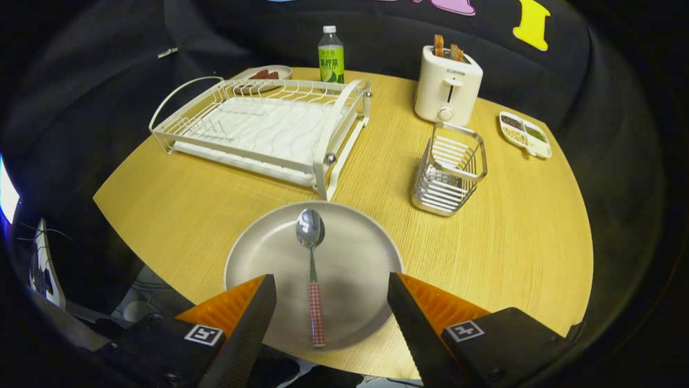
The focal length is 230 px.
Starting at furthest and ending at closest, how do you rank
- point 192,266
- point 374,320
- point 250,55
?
1. point 250,55
2. point 192,266
3. point 374,320

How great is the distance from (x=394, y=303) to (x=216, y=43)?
1.16 m

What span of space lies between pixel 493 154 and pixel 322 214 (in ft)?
1.24

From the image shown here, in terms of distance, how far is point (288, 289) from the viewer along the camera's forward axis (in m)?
0.23

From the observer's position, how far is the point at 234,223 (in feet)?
1.00

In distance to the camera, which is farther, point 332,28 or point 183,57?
point 183,57

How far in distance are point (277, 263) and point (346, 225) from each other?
0.10 meters

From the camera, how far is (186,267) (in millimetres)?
254

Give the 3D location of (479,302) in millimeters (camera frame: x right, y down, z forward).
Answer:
(168, 153, 211)

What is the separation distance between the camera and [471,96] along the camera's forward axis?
36.9cm

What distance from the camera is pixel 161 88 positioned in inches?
26.32

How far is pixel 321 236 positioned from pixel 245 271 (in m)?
0.11

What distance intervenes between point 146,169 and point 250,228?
39.6 cm

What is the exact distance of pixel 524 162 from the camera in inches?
14.89

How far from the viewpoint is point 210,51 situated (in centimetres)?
70.3

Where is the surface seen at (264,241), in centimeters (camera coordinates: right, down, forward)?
(-10.1, 6.9, 26.8)

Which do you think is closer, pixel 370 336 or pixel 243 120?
pixel 370 336

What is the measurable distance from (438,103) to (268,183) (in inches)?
14.84

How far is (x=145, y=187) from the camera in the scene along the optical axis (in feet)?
1.16

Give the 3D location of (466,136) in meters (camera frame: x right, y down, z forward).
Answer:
(0.268, -0.142, 0.431)

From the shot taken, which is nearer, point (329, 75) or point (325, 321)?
point (325, 321)

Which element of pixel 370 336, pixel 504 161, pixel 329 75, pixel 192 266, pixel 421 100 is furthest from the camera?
pixel 329 75

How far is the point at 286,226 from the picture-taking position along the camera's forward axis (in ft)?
0.94
